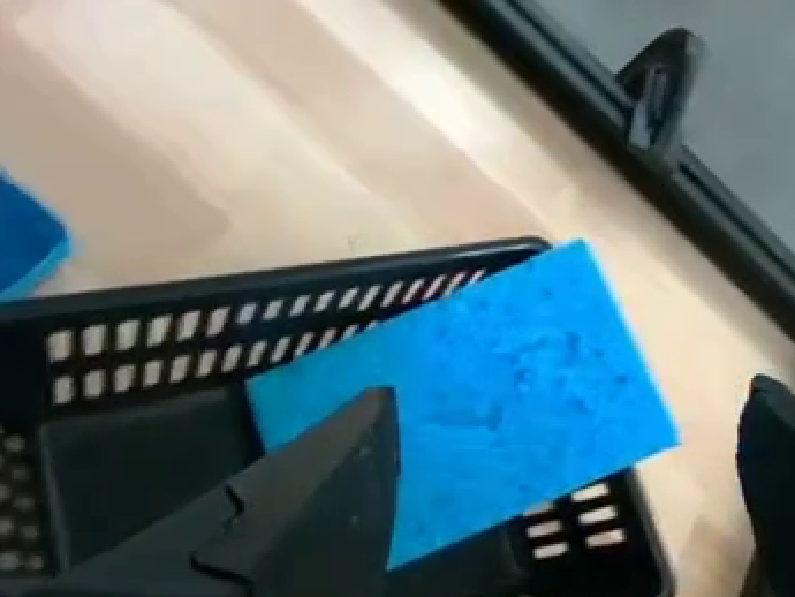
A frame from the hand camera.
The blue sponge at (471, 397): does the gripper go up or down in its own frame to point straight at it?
Down.
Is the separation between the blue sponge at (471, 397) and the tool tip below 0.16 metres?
Yes.
